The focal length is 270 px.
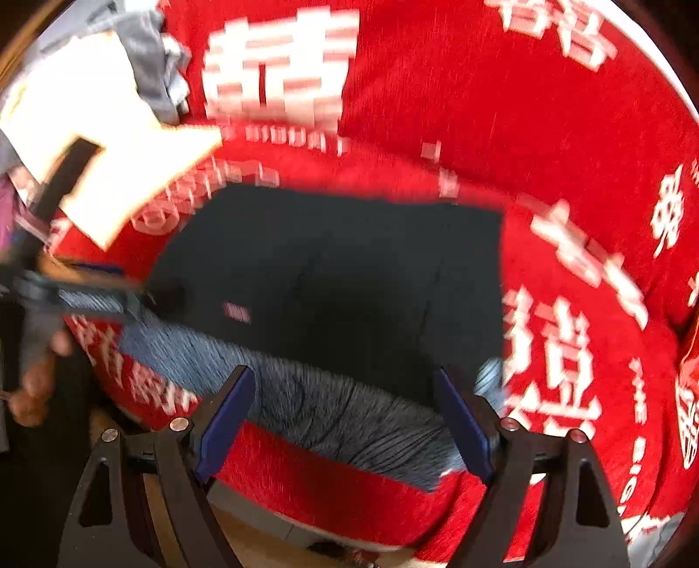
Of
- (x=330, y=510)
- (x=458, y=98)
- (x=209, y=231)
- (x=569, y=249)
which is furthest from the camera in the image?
(x=569, y=249)

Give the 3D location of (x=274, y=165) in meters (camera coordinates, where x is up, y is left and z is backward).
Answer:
(0.208, 0.108, -0.379)

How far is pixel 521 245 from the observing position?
12.60 inches

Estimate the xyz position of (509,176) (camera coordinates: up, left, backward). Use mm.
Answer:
(206, -281, -359)

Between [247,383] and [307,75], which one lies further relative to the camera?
[307,75]

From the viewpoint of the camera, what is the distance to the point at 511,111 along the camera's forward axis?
279 millimetres

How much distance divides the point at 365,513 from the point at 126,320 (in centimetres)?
21.4

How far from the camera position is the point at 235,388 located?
9.4cm

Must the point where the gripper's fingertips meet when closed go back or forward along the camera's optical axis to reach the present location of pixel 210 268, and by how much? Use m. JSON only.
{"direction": "forward", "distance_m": 0.066}

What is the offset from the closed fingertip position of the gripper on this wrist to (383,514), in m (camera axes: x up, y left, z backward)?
(-0.129, -0.030, -0.027)

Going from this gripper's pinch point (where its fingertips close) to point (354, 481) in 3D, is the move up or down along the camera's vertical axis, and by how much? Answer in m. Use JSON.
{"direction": "down", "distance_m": 0.101}

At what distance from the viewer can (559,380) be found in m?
0.20

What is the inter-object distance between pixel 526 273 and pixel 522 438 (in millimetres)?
292

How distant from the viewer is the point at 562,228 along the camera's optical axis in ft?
1.22

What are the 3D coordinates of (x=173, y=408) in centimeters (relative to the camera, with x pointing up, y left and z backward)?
(-10.3, 15.8, -20.0)

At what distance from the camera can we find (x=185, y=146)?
37.1 centimetres

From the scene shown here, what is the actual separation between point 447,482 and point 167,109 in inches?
31.08

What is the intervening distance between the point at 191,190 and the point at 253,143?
16.5cm

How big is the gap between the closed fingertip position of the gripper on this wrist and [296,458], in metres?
0.10

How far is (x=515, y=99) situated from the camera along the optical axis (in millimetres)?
263

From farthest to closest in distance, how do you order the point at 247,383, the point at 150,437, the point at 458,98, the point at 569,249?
1. the point at 569,249
2. the point at 458,98
3. the point at 247,383
4. the point at 150,437

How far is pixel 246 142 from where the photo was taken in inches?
15.98

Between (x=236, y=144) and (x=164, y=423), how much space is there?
442mm

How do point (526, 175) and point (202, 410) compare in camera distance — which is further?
point (526, 175)

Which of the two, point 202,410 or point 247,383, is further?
point 247,383

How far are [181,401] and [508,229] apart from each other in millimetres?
462

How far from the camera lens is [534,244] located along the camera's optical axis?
329mm
